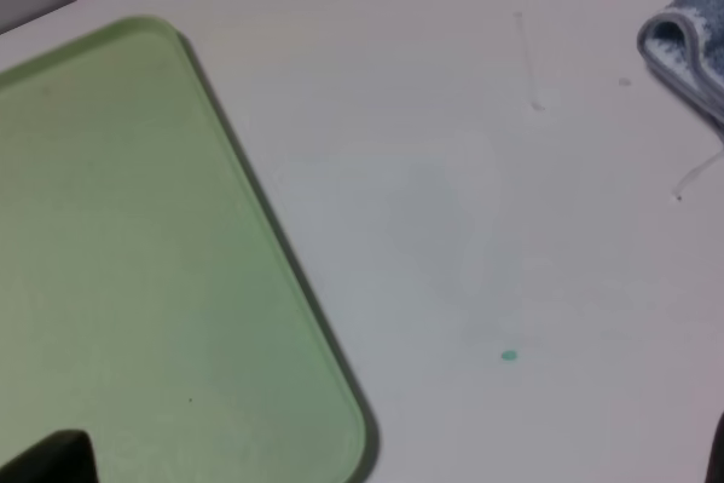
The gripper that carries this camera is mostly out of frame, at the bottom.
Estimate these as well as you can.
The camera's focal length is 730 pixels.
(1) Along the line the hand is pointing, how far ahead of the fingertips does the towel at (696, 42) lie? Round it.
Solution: around 35 centimetres
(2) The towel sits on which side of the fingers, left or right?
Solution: right
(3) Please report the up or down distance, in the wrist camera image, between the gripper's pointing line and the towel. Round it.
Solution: up: 4 centimetres
